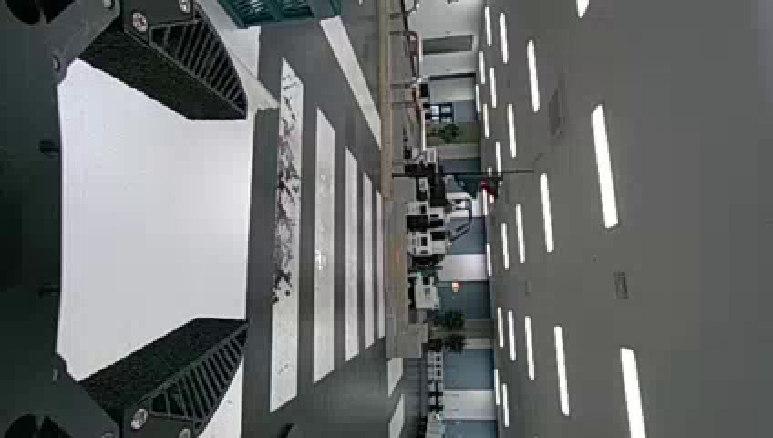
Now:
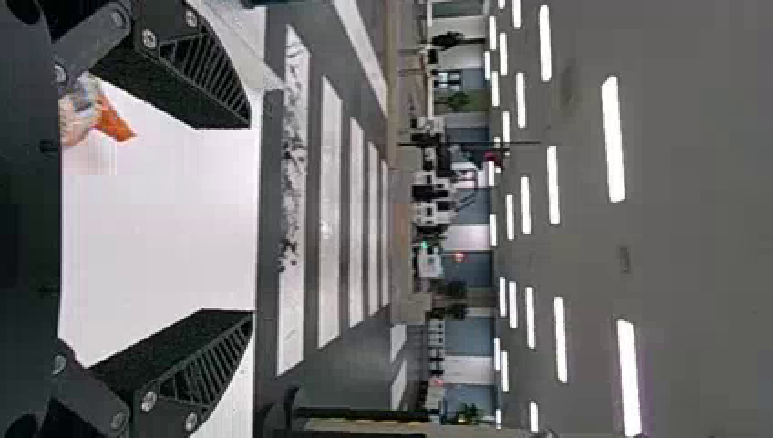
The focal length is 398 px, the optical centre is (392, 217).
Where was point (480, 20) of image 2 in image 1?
[469, 56]
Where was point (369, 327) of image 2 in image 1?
[365, 360]
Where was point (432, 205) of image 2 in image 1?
[427, 235]
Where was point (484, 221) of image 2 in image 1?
[479, 251]
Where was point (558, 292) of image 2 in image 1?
[557, 321]
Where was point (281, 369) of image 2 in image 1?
[274, 405]
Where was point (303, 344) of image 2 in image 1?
[297, 377]
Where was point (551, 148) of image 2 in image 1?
[543, 176]
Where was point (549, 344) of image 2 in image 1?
[551, 375]
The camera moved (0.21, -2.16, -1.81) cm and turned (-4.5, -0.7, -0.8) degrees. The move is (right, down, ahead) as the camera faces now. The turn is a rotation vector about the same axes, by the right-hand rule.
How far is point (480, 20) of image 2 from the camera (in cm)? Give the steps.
Same point in image 1: (469, 56)
Lens distortion: small
Without the rotation = (469, 56) rotated by (4.5, 0.7, 0.8) degrees = (479, 19)
Shift in x = 479 - 480 = -1 px, too small to triangulate
Depth: about 1483.4 cm
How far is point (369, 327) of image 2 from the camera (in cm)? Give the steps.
Same point in image 1: (365, 360)
Lens distortion: small
Without the rotation = (365, 360) rotated by (4.5, 0.7, 0.8) degrees = (369, 325)
Shift in y = 325 - 327 = -2 px, too small to triangulate
Depth: about 494.7 cm
